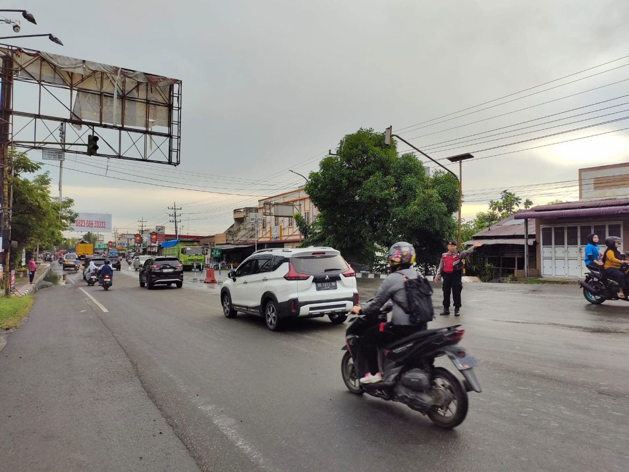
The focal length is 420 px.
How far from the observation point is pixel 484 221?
5375cm

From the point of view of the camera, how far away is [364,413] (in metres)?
4.26

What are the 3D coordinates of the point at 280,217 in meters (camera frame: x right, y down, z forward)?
(-4.07, -2.21, 50.25)

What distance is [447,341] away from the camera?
3.92m

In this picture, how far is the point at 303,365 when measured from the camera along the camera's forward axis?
6.18 metres

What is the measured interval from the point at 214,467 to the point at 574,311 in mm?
10206

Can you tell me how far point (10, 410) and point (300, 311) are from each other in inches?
197

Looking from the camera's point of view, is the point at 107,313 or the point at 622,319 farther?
the point at 107,313

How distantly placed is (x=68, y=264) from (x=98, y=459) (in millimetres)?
56709

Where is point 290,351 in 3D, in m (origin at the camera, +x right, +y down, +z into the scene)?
(-0.41, 1.94, 7.09)

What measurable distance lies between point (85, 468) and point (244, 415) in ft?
4.84

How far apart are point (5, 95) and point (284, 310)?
52.9 ft

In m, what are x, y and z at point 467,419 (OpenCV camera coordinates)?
(1.45, 1.74, 3.99)

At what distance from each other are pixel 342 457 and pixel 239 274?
7830mm

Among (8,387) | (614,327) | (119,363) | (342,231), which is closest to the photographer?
(8,387)

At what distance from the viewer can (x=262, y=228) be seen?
53625mm

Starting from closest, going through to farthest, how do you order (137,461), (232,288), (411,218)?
(137,461) → (232,288) → (411,218)

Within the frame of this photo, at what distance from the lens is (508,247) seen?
27.5 metres

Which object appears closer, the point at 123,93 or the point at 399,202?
the point at 123,93

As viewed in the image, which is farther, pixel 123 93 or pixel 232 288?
pixel 123 93

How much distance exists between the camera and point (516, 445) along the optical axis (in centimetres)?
344

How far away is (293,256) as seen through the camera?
8938 mm

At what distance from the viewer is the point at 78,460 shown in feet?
11.4
